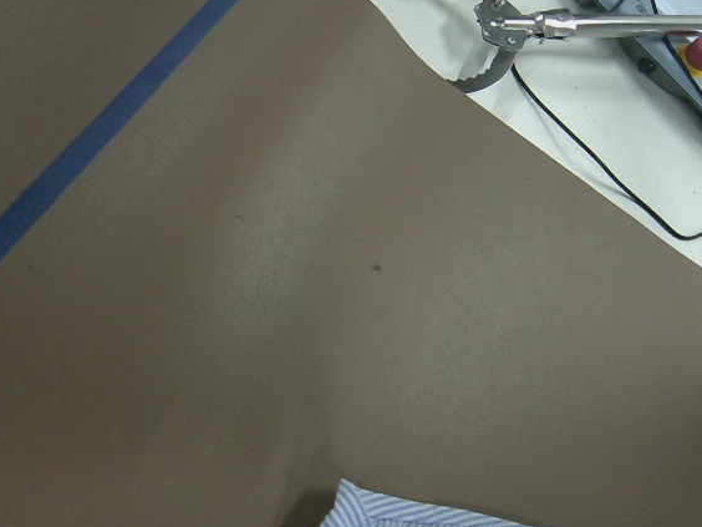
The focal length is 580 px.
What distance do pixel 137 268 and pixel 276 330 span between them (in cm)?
5.6

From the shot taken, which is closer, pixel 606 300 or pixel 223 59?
pixel 223 59

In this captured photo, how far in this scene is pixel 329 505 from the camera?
0.670 ft

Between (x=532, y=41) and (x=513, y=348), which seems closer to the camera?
(x=513, y=348)

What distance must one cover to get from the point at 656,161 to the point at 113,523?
51.6 cm

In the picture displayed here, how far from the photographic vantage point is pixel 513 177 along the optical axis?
29.8 centimetres

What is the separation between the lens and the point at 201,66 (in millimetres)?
248

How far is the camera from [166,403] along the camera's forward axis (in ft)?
0.642

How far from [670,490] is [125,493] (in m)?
0.236

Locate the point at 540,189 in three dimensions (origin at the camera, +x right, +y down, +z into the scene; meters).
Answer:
(0.099, -0.038, 0.302)

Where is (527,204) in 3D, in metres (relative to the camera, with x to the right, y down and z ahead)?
(0.089, -0.030, 0.295)

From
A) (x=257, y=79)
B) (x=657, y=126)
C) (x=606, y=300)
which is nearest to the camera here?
(x=257, y=79)

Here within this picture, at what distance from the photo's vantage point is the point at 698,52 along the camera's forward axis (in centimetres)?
52.5

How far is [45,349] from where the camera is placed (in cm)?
18.7

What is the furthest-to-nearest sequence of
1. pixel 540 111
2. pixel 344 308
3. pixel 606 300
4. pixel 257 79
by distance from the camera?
pixel 540 111 > pixel 606 300 > pixel 257 79 > pixel 344 308

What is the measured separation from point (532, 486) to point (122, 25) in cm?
25.6

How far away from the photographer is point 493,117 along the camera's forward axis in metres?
0.308

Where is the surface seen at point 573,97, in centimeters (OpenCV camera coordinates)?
(19.3, -14.4, 50.6)

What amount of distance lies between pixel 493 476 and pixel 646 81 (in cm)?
47.2

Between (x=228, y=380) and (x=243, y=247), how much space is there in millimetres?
52

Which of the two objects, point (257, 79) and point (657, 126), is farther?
point (657, 126)

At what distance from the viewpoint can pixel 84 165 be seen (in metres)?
0.213

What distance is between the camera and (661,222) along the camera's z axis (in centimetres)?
49.2
